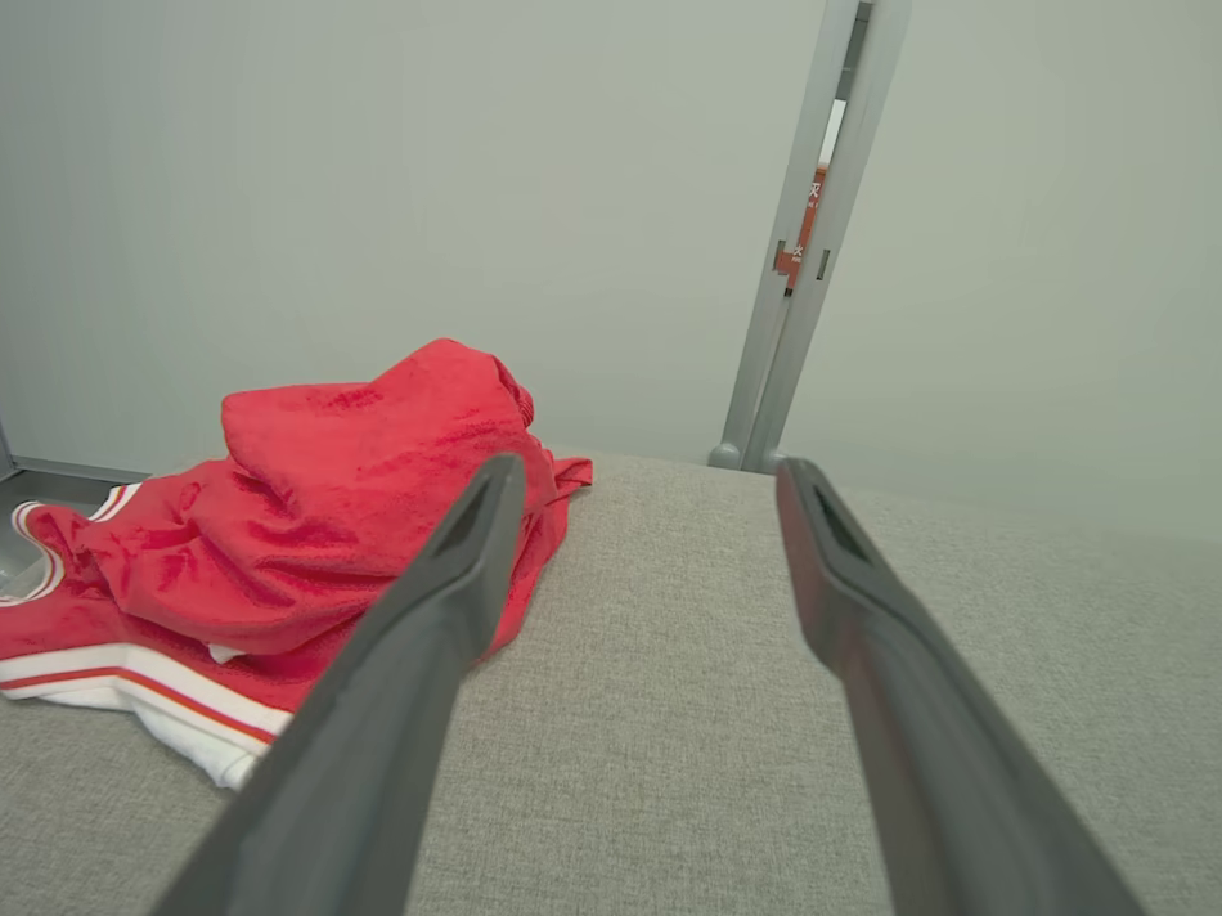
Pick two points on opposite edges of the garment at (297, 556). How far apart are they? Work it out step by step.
Physical size: about 22.6 cm
Edges: (30, 697), (530, 434)
Size in pixels = sqrt((530 - 30)^2 + (697 - 434)^2) = 565 px
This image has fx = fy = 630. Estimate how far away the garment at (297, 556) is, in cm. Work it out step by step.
Depth = focal length * physical size / size in pixels = 630 * 22.6 / 565 = 25.2 cm
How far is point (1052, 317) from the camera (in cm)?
71.9
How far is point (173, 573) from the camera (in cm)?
24.3
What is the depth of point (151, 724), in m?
0.226
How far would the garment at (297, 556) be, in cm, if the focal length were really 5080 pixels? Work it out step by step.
Depth = focal length * physical size / size in pixels = 5080 * 22.6 / 565 = 203.2 cm
